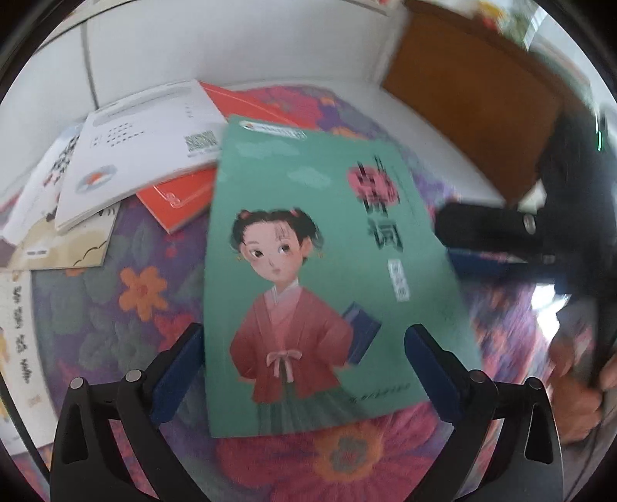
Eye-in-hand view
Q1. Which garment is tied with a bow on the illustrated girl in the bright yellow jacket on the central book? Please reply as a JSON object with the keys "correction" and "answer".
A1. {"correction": "The girl's jacket is a dusty red, not bright yellow.", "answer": "The dusty red jacket is tied with a bow."}

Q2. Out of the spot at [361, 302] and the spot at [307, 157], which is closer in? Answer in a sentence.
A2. Weighing the spot at [361, 302] against the spot at [307, 157] for camera distance, the nearer is the spot at [361, 302].

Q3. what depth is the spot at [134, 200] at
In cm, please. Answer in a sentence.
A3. The z-distance from the camera to the spot at [134, 200] is 13.5 cm.

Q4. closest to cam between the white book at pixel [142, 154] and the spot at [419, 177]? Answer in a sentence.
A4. When the white book at pixel [142, 154] and the spot at [419, 177] are compared by distance to the camera, the closer is the white book at pixel [142, 154].

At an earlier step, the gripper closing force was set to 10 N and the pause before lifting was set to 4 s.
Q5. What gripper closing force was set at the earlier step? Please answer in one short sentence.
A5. The gripper closing force was set to 10 N.

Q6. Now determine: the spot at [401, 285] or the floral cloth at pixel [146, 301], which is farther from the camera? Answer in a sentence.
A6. Of the spot at [401, 285] and the floral cloth at pixel [146, 301], the more distant from the viewpoint is the spot at [401, 285].

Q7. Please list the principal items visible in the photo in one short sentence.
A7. The photo shows several books, a floral covering beneath them, a black gripper, a brown object in the background and part of a hand.

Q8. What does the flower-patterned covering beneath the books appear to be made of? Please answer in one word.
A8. Fabric

